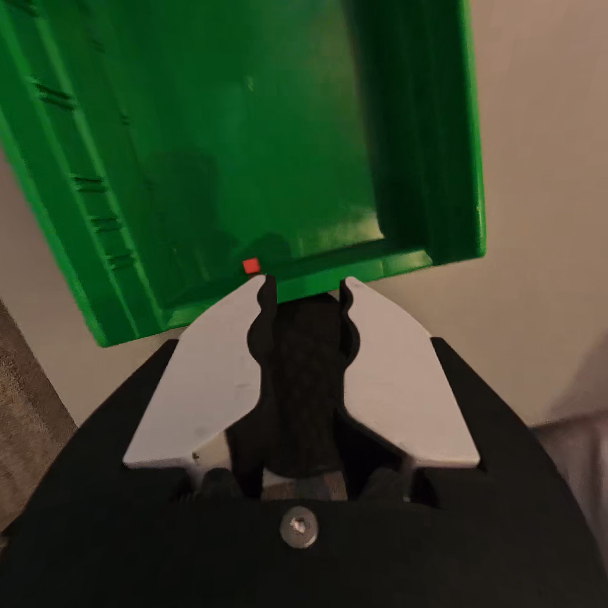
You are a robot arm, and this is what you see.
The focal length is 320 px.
Input: Does the tiny red cube at (251, 265) lie farther from the camera than the spot at pixel (24, 500)?
Output: Nope
Input: i need the depth for the green bin at (216, 84)
Give it in inches.
Output: 9.0
Input: Who's farther from the camera here, the spot at pixel (458, 306) or the spot at pixel (237, 456)?
Output: spot at pixel (458, 306)
Input: Distance of the spot at pixel (456, 378) from the lens in inches?
Output: 3.2
